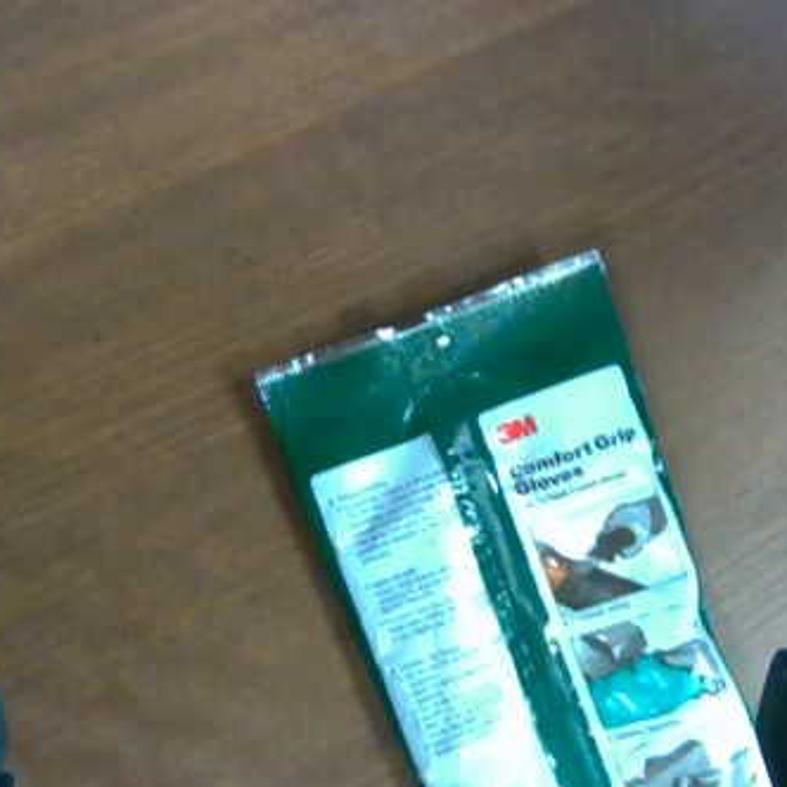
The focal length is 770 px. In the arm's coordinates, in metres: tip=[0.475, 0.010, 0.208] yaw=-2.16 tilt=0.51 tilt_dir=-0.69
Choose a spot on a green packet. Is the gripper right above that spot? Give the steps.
Green packet: pixel (465, 430)
Spot straight below the gripper: (351, 540)
Error right in the image ≈ 0.044 m
Error up in the image ≈ 0.044 m
Image right, in the arm's axes = (cos(yaw), sin(yaw)) = (cos(-2.16), sin(-2.16)) = (-0.556, -0.831)
Image up, in the arm's axes = (-sin(yaw), cos(yaw)) = (0.831, -0.556)
Move = error right · image right + error up · image up = 0.044 · (-0.556, -0.831) + 0.044 · (0.831, -0.556) = (0.012, -0.061) m
Goal = tip + move = (0.475, 0.010) + (0.012, -0.061) = (0.487, -0.051) m
Length of the move = √(0.012² + (-0.061)²) = 0.062 m
Lined up (within 0.02 m)? 0.062 ≥ 0.02, so no
